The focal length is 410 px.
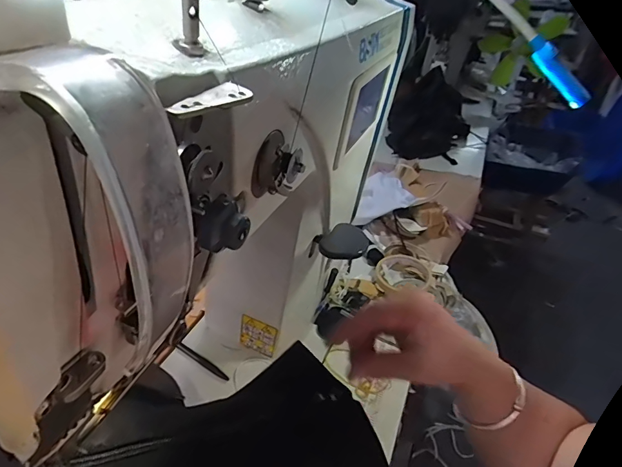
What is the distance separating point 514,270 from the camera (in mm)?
1843

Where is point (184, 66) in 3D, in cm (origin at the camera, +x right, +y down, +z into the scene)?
(-5.1, -6.6, 16.4)

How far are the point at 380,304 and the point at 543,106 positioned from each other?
242.3 centimetres

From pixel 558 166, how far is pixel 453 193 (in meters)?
1.24

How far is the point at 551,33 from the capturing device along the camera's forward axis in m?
1.48

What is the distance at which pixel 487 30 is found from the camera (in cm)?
166.3

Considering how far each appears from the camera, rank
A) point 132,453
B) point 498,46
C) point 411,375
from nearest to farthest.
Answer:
point 132,453 < point 411,375 < point 498,46

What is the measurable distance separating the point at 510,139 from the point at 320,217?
189.3cm

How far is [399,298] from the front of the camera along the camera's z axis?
0.32 m

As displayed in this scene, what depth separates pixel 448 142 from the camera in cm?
113.5

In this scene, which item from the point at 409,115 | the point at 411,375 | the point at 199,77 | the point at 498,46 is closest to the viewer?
the point at 199,77

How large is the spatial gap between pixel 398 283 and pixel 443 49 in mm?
922

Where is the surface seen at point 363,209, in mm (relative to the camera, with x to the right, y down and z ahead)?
(99, -45, 782)

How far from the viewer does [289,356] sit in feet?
1.18

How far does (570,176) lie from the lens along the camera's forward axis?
1.71m

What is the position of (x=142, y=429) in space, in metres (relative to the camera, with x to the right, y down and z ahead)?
(-0.109, 0.127, 0.267)

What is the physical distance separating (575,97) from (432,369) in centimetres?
26.7

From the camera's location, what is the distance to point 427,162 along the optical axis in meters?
1.03

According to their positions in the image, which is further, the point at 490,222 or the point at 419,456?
the point at 490,222

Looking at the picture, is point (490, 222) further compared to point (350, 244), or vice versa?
point (490, 222)

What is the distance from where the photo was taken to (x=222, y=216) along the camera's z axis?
164mm

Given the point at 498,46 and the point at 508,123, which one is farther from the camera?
the point at 508,123

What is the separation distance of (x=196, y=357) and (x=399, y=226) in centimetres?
42.4
